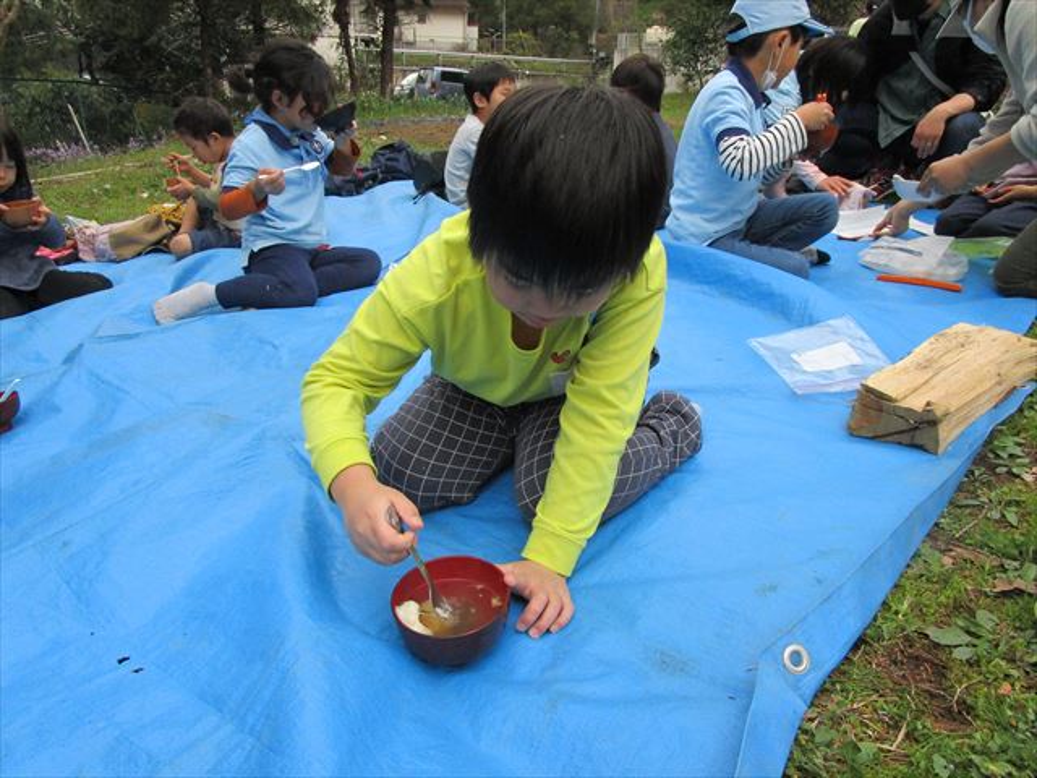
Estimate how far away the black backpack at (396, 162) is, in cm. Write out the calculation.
Edge pixels: (368, 162), (416, 162)
Actual size ≈ 32.7 cm
Size in the image = 416 - 368 = 48 px
Focal length ≈ 730 px
Distance from the camera = focal length × actual size / size in the image = 730 × 32.7 / 48 = 497.3 cm
